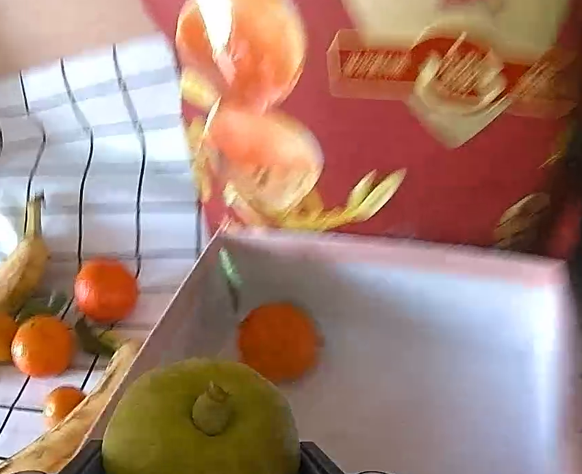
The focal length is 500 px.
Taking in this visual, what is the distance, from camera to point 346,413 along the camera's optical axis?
25.9 cm

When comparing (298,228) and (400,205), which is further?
(298,228)

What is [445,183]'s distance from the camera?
0.252m

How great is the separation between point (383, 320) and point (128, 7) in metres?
0.282

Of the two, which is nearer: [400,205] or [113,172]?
[400,205]

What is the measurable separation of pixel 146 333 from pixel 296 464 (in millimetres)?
244

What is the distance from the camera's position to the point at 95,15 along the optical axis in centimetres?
34.6

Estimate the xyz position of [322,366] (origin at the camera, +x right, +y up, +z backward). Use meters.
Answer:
(0.019, -0.073, -0.284)

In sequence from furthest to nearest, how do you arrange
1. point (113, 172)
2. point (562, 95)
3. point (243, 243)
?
point (113, 172)
point (243, 243)
point (562, 95)

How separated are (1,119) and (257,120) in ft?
0.892

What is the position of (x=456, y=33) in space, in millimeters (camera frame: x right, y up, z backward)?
(78, 94, -212)

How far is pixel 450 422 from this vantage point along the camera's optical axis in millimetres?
247

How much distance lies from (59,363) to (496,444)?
265mm

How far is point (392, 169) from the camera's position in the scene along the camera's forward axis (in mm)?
258

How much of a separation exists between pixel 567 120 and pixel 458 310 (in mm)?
119

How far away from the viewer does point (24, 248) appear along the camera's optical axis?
0.349m

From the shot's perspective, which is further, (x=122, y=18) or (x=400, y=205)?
(x=122, y=18)

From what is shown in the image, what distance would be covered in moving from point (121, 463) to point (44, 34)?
0.373m

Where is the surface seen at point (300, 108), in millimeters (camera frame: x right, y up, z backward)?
(6, 67, -260)

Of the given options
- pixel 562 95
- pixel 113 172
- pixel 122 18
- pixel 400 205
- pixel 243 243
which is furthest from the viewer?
pixel 113 172

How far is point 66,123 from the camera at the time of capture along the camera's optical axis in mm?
397

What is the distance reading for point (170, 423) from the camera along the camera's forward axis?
3.81 inches

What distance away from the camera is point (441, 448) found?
0.236m
